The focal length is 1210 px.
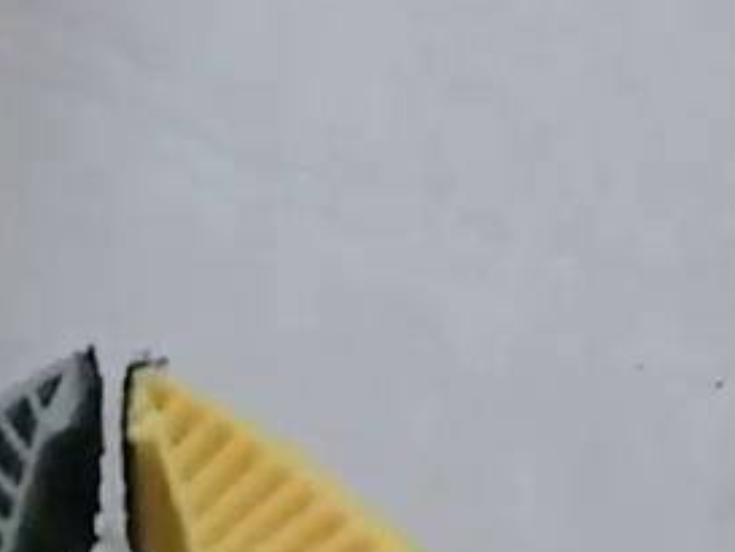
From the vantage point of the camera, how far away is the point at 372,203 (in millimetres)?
204

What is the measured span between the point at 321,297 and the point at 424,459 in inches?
1.21

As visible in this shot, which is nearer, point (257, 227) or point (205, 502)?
point (205, 502)

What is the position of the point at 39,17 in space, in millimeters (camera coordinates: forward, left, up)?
(209, 58, 46)

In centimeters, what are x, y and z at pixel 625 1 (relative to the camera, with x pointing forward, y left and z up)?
(20.1, -4.1, 4.4)

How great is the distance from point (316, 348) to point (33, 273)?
0.051 metres

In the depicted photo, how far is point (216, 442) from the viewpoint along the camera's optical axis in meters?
0.121

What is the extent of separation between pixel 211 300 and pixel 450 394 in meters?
0.042

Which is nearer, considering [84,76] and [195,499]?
[195,499]

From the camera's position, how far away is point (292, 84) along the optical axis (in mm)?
205

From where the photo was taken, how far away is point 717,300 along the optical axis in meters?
0.199

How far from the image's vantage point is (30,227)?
208 millimetres

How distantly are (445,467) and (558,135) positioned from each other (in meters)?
0.056

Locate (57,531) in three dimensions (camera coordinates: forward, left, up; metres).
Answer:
(0.112, 0.029, -0.024)

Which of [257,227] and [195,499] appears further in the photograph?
[257,227]

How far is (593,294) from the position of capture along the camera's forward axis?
201mm

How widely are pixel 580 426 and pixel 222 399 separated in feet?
0.189

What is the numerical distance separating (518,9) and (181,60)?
5.7 centimetres

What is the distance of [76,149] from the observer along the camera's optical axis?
0.682ft

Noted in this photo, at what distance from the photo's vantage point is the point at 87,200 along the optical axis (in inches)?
8.17

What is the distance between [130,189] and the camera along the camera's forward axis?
20.7 centimetres
